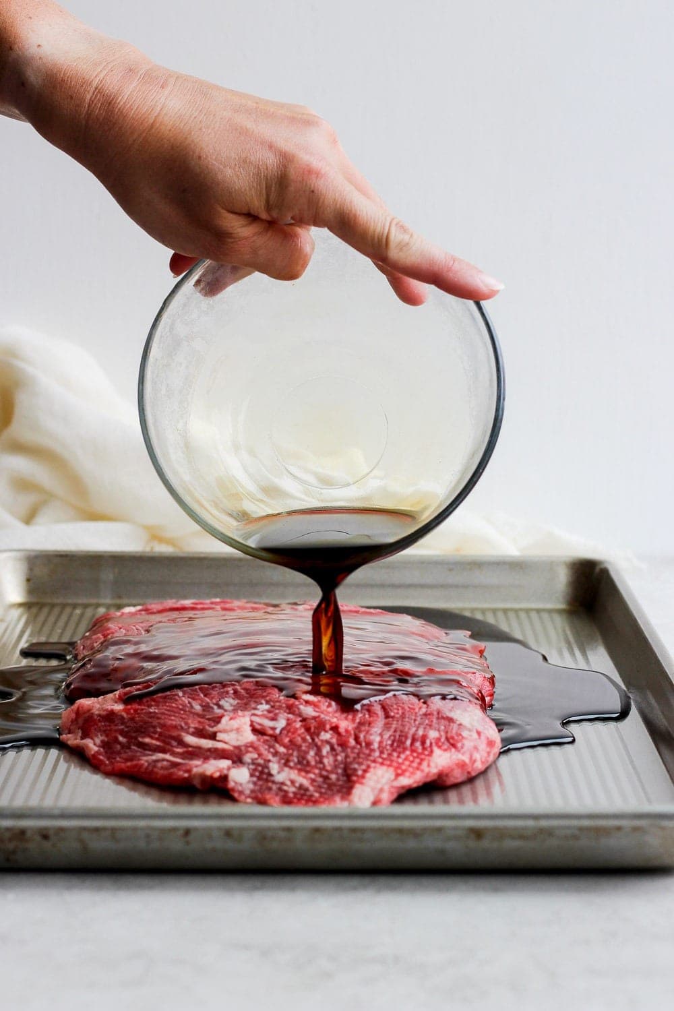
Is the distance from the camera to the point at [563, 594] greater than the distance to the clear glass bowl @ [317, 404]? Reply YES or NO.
YES

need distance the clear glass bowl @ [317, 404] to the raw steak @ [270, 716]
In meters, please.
0.144 metres

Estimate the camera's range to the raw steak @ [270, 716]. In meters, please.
0.772 metres

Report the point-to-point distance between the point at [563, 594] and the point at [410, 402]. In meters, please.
0.252 metres

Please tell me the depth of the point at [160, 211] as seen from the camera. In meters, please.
0.761 metres

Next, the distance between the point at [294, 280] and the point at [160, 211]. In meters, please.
0.066 metres

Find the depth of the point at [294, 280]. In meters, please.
0.780 metres

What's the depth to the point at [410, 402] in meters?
0.797 metres

